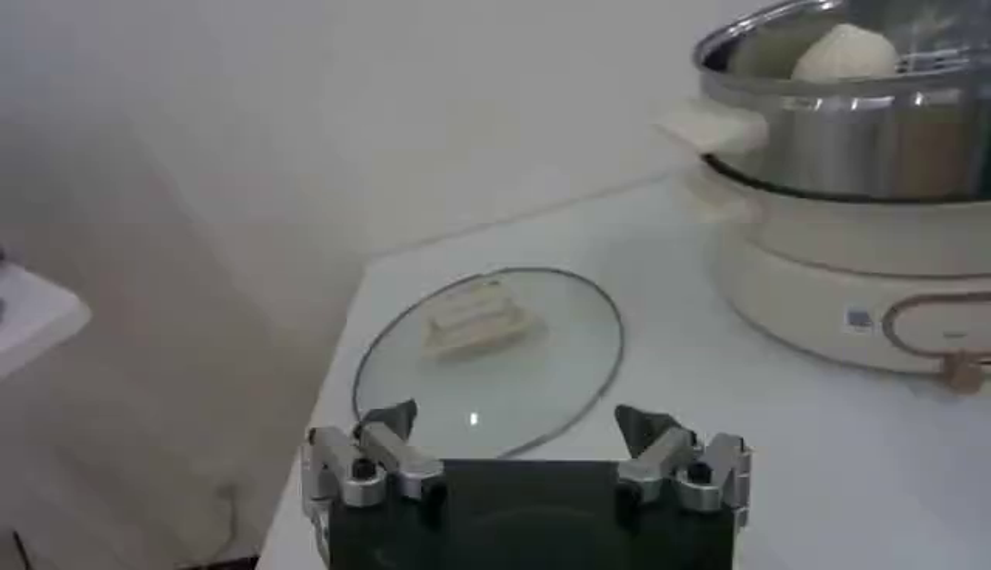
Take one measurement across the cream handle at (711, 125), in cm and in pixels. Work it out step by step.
Actual size ≈ 7.8 cm
Edges: (655, 125), (767, 125)
Size in pixels = 767 − 655 = 112 px
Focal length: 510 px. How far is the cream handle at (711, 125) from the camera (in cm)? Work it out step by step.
Depth = focal length × actual size ÷ size in pixels = 510 × 7.8 ÷ 112 = 35.5 cm
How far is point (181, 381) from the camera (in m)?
0.969
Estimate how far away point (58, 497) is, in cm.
116.5
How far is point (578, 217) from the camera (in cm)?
70.5
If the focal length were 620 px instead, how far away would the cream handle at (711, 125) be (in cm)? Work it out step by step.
Depth = focal length × actual size ÷ size in pixels = 620 × 7.8 ÷ 112 = 43.2 cm
